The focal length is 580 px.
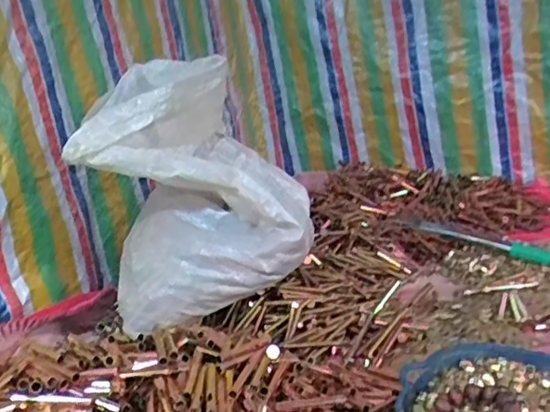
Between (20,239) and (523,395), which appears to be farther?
(20,239)

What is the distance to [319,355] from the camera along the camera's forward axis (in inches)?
36.02

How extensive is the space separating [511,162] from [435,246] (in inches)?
25.58

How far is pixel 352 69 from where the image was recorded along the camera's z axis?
1584 millimetres

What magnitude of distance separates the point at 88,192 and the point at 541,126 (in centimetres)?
128.2

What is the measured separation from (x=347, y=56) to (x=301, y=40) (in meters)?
0.14

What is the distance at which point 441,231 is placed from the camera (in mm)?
1254

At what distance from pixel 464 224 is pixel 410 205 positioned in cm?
13.6

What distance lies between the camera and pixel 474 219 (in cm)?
143.1

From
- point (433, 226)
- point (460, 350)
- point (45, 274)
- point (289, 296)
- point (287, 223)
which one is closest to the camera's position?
point (460, 350)

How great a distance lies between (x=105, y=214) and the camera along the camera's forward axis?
129.0 cm

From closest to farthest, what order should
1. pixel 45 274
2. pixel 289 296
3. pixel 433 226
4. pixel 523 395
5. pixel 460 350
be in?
pixel 523 395 → pixel 460 350 → pixel 289 296 → pixel 45 274 → pixel 433 226

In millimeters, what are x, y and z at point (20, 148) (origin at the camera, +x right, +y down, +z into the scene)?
(-468, -105, 1073)

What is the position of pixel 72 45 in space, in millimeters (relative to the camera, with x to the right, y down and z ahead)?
(-412, -326, 1188)

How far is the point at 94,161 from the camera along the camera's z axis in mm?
815

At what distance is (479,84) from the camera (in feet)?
5.12

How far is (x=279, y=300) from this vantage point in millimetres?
994

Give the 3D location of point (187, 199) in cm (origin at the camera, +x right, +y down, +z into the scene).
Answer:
(-14.5, -1.1, 96.1)

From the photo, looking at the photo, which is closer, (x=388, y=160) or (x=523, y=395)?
(x=523, y=395)

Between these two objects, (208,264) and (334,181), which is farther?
(334,181)

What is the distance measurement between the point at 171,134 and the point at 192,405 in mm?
455

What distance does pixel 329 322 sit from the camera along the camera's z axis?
3.180 ft

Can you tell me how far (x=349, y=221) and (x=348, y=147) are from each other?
50.6cm
